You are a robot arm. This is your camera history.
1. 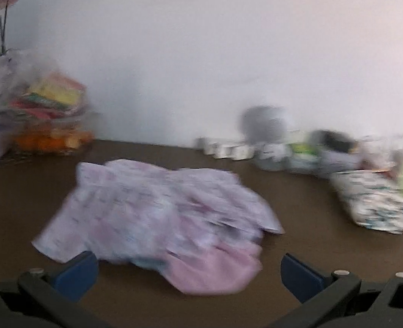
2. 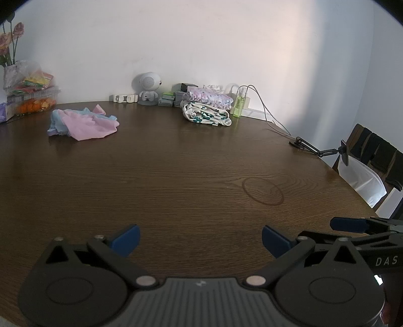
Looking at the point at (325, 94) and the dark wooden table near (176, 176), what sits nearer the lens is the dark wooden table near (176, 176).
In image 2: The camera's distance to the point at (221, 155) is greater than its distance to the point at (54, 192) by 18.6 cm.
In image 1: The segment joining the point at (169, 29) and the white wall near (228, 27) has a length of 13.2 cm.
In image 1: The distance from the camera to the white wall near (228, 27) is 57.5 cm.
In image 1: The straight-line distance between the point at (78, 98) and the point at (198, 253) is 47.4 cm.
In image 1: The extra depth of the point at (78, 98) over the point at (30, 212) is 22.1 cm.
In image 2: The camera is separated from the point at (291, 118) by 87.6 cm.
